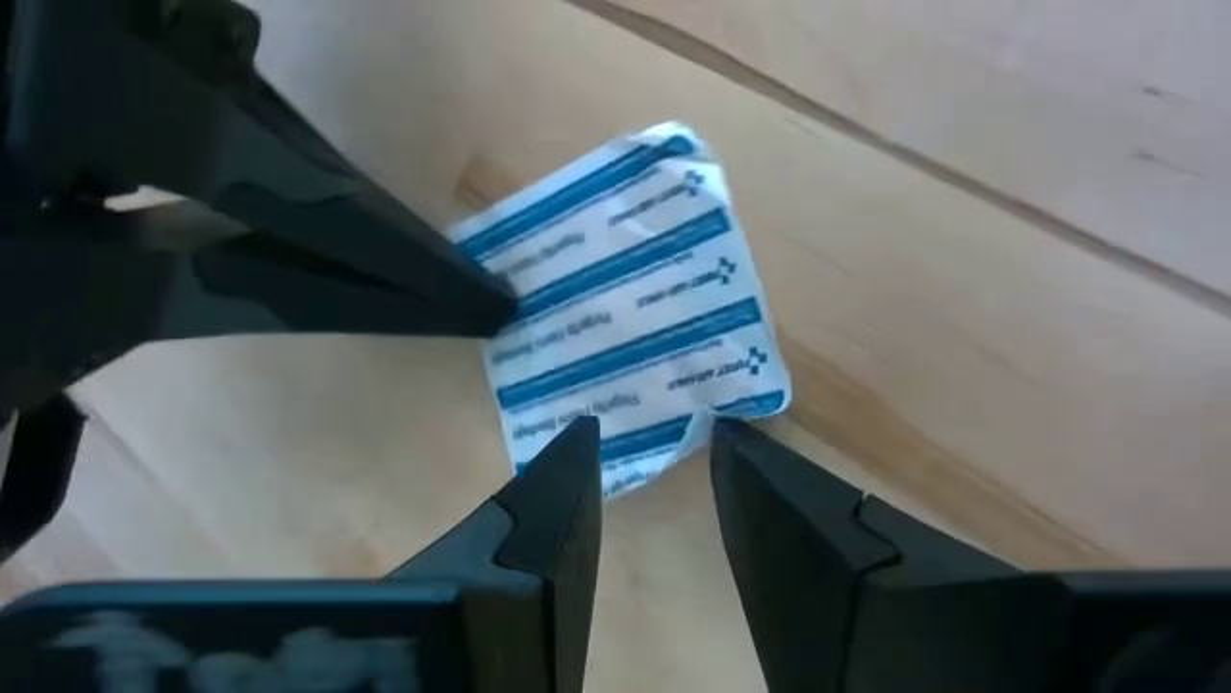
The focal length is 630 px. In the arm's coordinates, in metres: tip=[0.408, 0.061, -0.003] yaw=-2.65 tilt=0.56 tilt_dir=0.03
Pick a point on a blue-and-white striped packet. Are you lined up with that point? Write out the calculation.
Blue-and-white striped packet: pixel (616, 310)
Going straight down, the gripper lands at: (683, 447)
Error right in the picture ≈ -0.014 m
Error up in the picture ≈ 0.023 m
Picture right, in the arm's axes = (cos(yaw), sin(yaw)) = (cos(-2.65), sin(-2.65)) = (-0.882, -0.472)
Picture up, in the arm's axes = (-sin(yaw), cos(yaw)) = (0.472, -0.882)
Move = error right × picture right + error up × picture up = -0.014 × (-0.882, -0.472) + 0.023 × (0.472, -0.882) = (0.023, -0.014) m
Goal = tip + move = (0.408, 0.061) + (0.023, -0.014) = (0.431, 0.047) m
Distance to move = √(0.023² + (-0.014)²) = 0.027 m
Lined up (within 0.02 m)? 0.027 ≥ 0.02, so no
